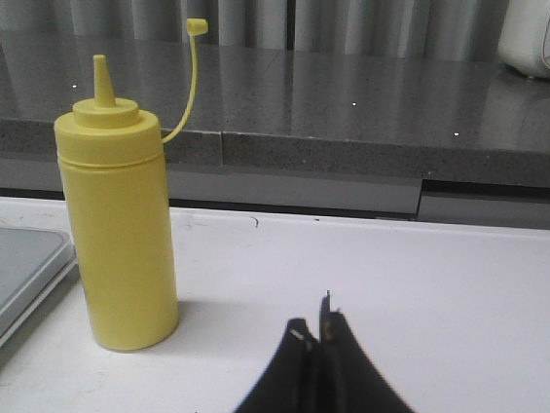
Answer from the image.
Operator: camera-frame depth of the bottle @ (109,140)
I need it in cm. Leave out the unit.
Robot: 27.9
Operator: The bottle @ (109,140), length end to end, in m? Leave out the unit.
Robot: 0.201
